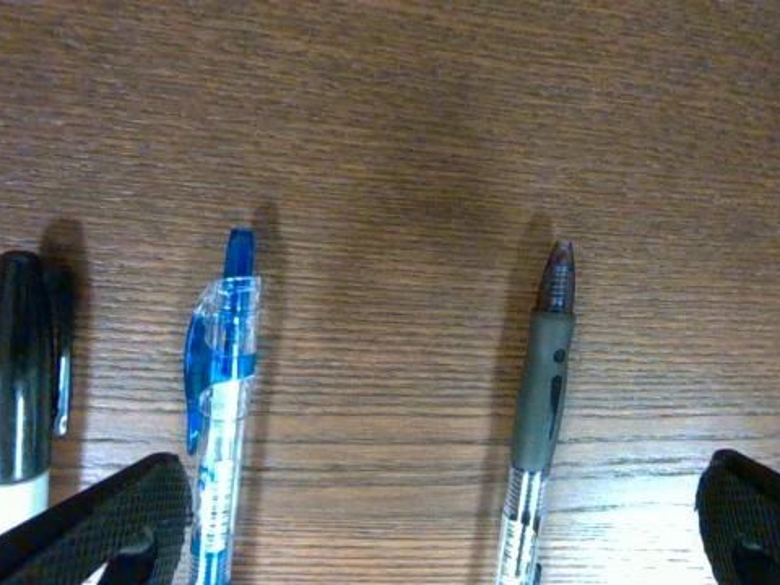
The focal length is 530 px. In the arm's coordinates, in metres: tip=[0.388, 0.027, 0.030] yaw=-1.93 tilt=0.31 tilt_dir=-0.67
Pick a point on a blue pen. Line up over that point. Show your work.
Blue pen: pixel (221, 330)
Going straight down, the gripper lands at: (434, 400)
Offset right in the image ≈ -0.047 m
Offset up in the image ≈ 0.021 m
Image right, in the arm's axes = (cos(yaw), sin(yaw)) = (cos(-1.93), sin(-1.93)) = (-0.352, -0.936)
Image up, in the arm's axes = (-sin(yaw), cos(yaw)) = (0.936, -0.352)
Move = offset right × image right + offset up × image up = -0.047 × (-0.352, -0.936) + 0.021 × (0.936, -0.352) = (0.036, 0.037) m
Target = tip + move = (0.388, 0.027) + (0.036, 0.037) = (0.424, 0.064) m
Distance to move = √(0.036² + 0.037²) = 0.052 m
Lined up already (within 0.02 m)? 0.052 ≥ 0.02, so no
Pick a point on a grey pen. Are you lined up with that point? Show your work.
Grey pen: pixel (543, 382)
Going straight down, the gripper lands at: (434, 400)
Offset right in the image ≈ 0.025 m
Offset up in the image ≈ 0.007 m
Image right, in the arm's axes = (cos(yaw), sin(yaw)) = (cos(-1.93), sin(-1.93)) = (-0.352, -0.936)
Image up, in the arm's axes = (-sin(yaw), cos(yaw)) = (0.936, -0.352)
Move = offset right × image right + offset up × image up = 0.025 × (-0.352, -0.936) + 0.007 × (0.936, -0.352) = (-0.002, -0.026) m
Target = tip + move = (0.388, 0.027) + (-0.002, -0.026) = (0.386, 0.001) m
Distance to move = √((-0.002)² + (-0.026)²) = 0.026 m
Lined up (within 0.02 m)? 0.026 ≥ 0.02, so no
